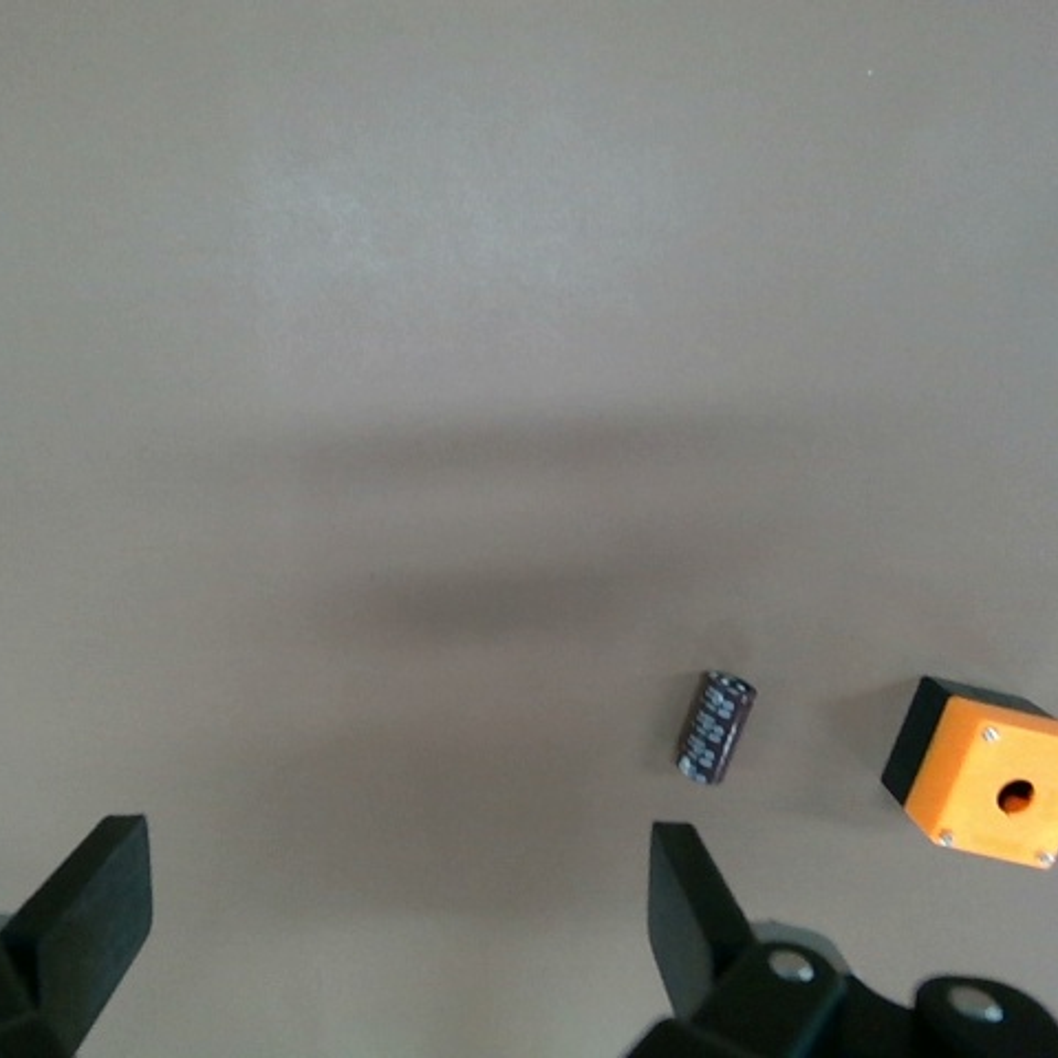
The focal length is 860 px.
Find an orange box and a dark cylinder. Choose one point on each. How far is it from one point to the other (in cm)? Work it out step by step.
Orange box: pixel (995, 774), depth ≈ 46.7 cm
Dark cylinder: pixel (715, 724), depth ≈ 49.8 cm
Offset in the image plane ≈ 14.8 cm
Depth offset = 49.8 - 46.7 = 3.1 cm
Total distance = √(offset in the image plane² + depth offset²) = √(14.8² + 3.1²) = 15.1 cm
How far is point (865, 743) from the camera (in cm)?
52.7
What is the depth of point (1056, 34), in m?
0.428
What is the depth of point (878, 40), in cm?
42.9
